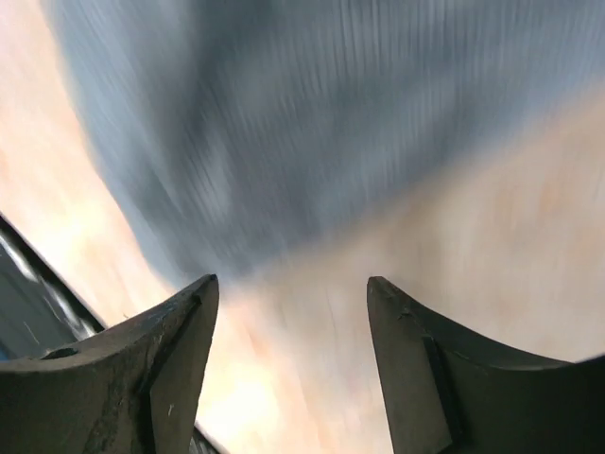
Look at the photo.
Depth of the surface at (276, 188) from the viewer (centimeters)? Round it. 16 cm
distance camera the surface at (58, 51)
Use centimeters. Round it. 16 cm
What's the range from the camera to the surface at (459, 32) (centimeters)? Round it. 13 cm
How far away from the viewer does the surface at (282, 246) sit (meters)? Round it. 0.17 m
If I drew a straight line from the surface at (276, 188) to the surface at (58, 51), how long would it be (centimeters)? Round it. 12 cm
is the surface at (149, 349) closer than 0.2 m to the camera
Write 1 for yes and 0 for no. 1
